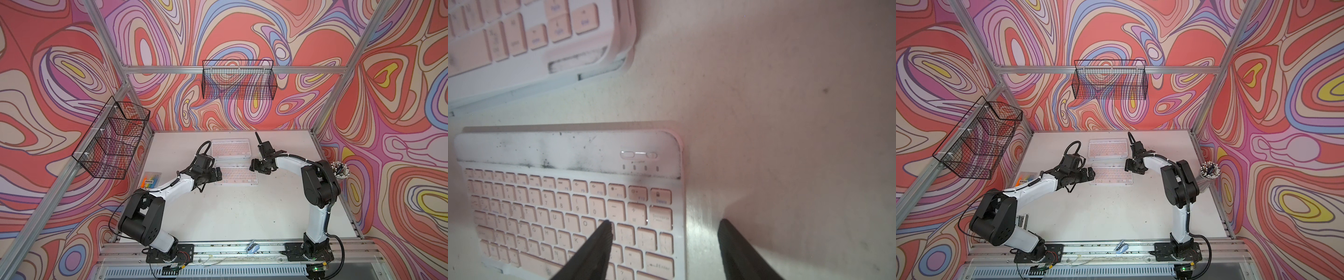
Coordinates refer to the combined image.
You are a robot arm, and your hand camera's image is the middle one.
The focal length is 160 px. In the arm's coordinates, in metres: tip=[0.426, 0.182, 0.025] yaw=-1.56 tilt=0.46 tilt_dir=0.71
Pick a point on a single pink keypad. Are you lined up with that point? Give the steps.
Single pink keypad: pixel (569, 206)
Where the gripper would land: (672, 216)
Offset right in the image ≈ -0.089 m
Offset up in the image ≈ -0.007 m (as if seen from straight overhead; perspective puts the point's pixel above the landing spot)
Image right, in the arm's axes = (cos(yaw), sin(yaw)) = (cos(-1.56), sin(-1.56)) = (0.011, -1.000)
Image up, in the arm's axes = (-sin(yaw), cos(yaw)) = (1.000, 0.011)
Move = offset right * image right + offset up * image up = -0.089 * (0.011, -1.000) + (-0.007) * (1.000, 0.011) = (-0.008, 0.089) m
Goal = tip + move = (0.426, 0.182) + (-0.008, 0.089) = (0.418, 0.271) m
Distance to move = sqrt((-0.008)^2 + 0.089^2) = 0.089 m
Lined up (within 0.02 m)? 0.089 >= 0.02, so no
